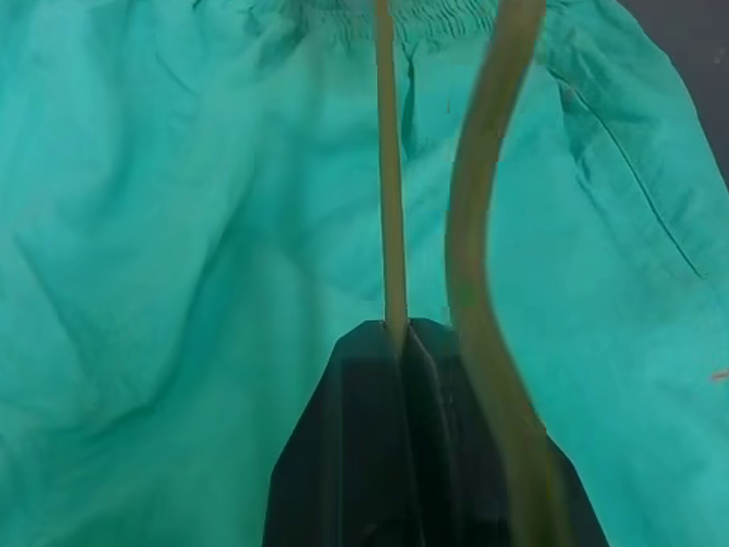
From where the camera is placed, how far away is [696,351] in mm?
182

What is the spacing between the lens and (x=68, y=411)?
15.3cm

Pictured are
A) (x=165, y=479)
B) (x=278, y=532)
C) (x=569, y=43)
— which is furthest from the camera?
(x=569, y=43)

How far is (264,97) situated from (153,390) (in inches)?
3.91

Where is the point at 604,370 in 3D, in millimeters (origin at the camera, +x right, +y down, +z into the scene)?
(73, 30, 181)

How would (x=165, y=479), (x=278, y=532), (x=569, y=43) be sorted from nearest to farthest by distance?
(x=278, y=532), (x=165, y=479), (x=569, y=43)

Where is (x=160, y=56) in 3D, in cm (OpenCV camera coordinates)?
(-7.0, -7.5, 20.4)

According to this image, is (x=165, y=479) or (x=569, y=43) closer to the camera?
(x=165, y=479)

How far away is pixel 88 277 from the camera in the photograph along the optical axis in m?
0.170

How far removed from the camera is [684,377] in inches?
7.08

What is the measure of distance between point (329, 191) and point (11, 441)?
0.384ft

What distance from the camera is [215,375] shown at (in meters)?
0.167

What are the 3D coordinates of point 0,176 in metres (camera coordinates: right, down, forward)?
(-0.113, -0.030, 0.182)

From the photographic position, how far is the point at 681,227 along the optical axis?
0.631 ft

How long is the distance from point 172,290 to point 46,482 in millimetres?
60

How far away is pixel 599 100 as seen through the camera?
0.710 ft

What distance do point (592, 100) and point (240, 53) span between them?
12.7cm

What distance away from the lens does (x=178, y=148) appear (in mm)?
190

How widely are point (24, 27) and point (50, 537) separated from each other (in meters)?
0.166

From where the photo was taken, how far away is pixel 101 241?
176mm

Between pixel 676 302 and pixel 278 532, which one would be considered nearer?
pixel 278 532

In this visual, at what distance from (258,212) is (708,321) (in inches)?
5.66

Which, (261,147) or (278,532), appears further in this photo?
(261,147)
